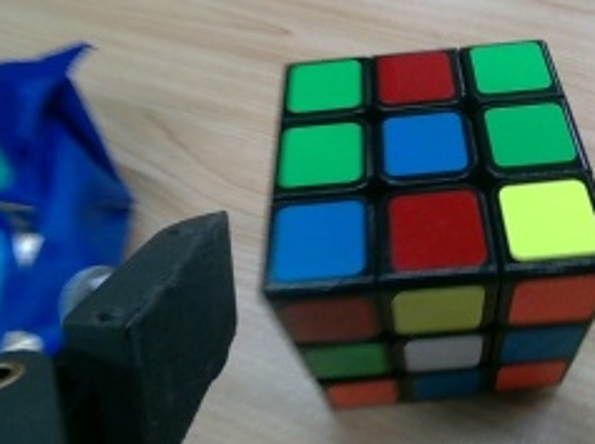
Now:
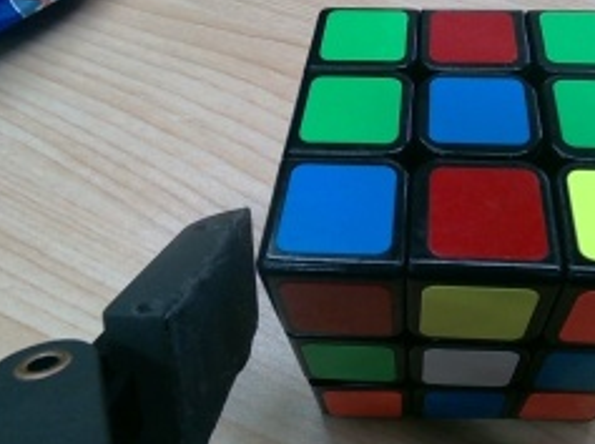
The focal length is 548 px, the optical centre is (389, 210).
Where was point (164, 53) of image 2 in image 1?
out of view
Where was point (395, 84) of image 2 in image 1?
moved
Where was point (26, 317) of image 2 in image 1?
out of view
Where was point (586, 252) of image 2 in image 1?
moved
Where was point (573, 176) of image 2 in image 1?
moved
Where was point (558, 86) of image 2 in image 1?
moved
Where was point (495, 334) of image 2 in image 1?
on the gripper
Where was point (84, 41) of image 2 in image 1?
out of view
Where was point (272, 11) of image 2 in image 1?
out of view
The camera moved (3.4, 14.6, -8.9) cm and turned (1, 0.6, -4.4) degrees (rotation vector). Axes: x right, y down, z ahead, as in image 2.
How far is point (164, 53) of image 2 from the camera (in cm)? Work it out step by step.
Match in image 1: out of view, so can't triangulate
Depth ≈ 18.5 cm
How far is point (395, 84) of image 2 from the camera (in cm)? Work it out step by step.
Match in image 1: it moved, so can't triangulate
Depth ≈ 7.8 cm
